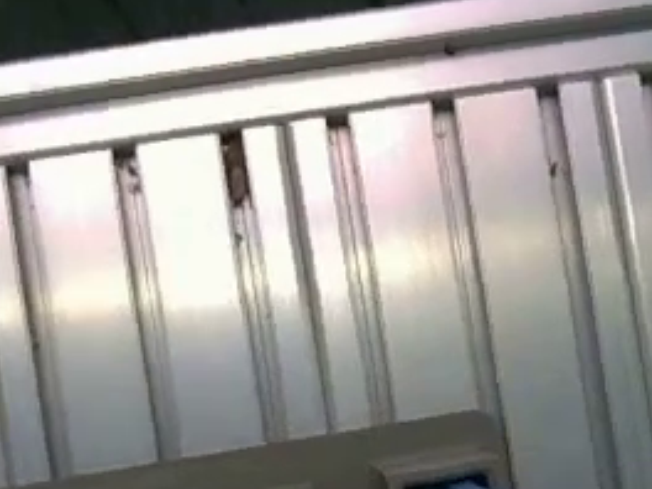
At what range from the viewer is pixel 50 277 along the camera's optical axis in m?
0.36

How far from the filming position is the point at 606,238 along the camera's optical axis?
0.37m

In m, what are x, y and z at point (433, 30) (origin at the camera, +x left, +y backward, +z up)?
(-0.040, -0.378, 0.078)

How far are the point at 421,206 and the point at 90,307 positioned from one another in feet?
0.42

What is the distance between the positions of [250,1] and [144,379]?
0.96 m

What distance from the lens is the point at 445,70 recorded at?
376mm

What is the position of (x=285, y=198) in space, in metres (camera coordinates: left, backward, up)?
(0.015, -0.370, 0.016)

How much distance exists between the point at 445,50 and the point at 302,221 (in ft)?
0.28

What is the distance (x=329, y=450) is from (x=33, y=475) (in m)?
0.11

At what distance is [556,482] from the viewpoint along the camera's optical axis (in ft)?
1.16

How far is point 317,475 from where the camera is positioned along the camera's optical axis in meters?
0.34

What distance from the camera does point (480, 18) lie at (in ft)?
1.24

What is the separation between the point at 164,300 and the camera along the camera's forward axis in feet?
1.19

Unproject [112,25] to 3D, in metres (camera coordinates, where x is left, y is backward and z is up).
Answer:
(0.262, -1.250, 0.264)

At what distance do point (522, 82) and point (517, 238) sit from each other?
0.06 meters

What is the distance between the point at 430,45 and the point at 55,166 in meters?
0.15

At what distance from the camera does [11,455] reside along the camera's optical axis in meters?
0.35

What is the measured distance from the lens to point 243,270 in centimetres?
37.1
